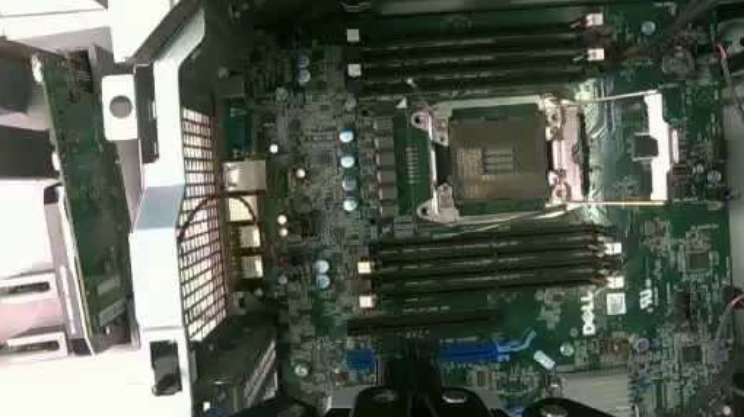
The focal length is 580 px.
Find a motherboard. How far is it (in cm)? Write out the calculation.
Location: (496, 190)
Endpoints: (236, 230), (726, 211)
Size in pixels = sqrt((726 - 236)**2 + (230 - 211)**2) = 490 px
Physical size ~ 30.2 cm
Distance from the camera = focal length * physical size / size in pixels = 580 * 30.2 / 490 = 35.7 cm
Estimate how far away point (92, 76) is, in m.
0.326
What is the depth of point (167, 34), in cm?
21.3
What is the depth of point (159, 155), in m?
0.219
